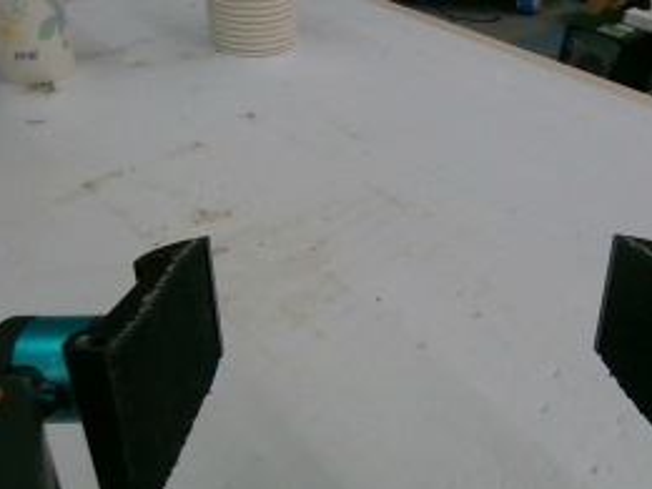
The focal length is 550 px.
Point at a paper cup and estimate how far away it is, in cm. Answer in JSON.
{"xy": [239, 33], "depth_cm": 43.5}
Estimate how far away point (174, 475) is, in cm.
18.2
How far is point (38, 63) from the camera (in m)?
0.382
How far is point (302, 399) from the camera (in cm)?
20.6
